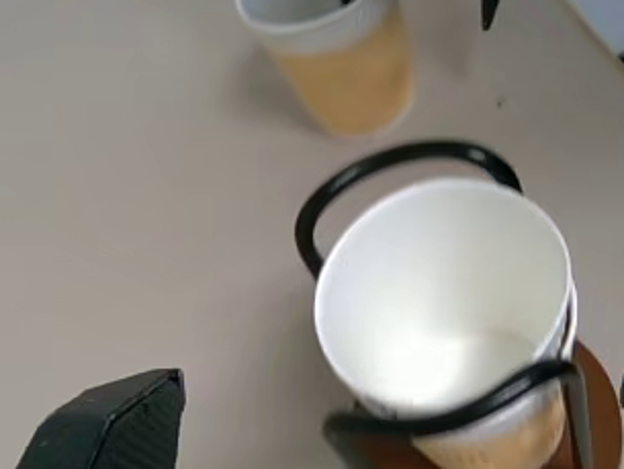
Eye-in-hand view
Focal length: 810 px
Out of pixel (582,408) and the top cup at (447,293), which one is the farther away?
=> The top cup at (447,293)
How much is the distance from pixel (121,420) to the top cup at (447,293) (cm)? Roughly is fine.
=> About 21 centimetres
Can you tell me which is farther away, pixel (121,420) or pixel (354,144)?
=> Pixel (354,144)
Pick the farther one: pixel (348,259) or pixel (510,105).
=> Pixel (510,105)
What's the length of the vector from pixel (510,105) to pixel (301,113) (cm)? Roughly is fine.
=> About 10 centimetres
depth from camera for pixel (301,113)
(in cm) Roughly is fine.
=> About 42 centimetres
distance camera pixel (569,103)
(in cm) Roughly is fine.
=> About 37 centimetres
